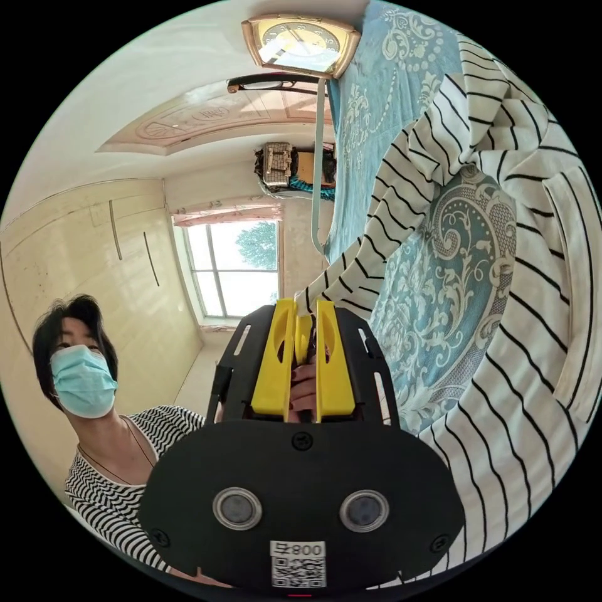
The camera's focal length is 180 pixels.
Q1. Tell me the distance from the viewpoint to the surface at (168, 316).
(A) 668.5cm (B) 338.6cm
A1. (B) 338.6cm

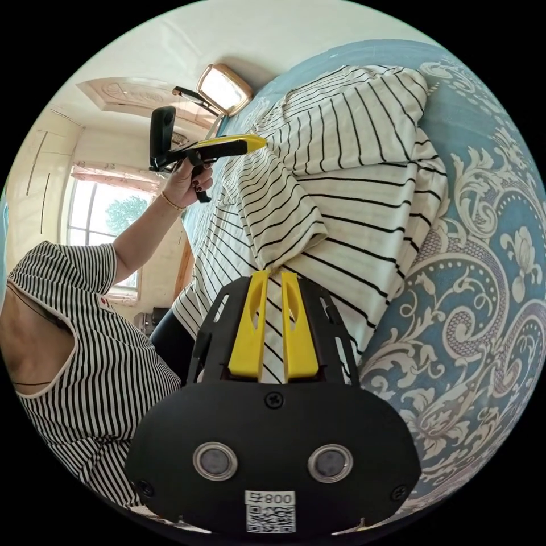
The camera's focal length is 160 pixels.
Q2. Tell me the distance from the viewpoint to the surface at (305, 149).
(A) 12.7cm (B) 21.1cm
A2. (B) 21.1cm

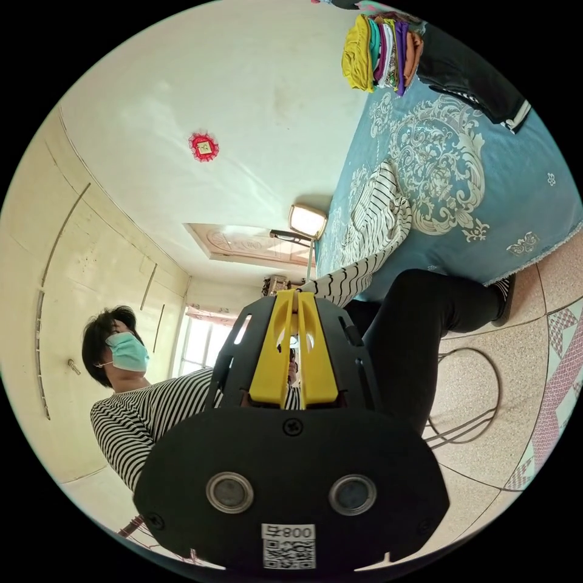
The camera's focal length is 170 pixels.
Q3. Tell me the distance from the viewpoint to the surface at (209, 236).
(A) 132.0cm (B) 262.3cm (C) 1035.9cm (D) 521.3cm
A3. (B) 262.3cm

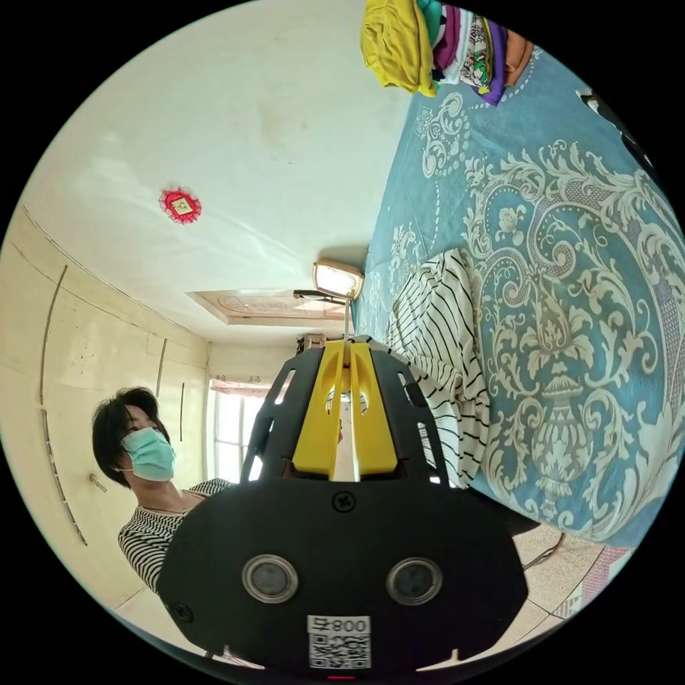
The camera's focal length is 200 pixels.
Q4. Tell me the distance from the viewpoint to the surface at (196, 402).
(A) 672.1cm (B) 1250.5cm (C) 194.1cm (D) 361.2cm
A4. (D) 361.2cm

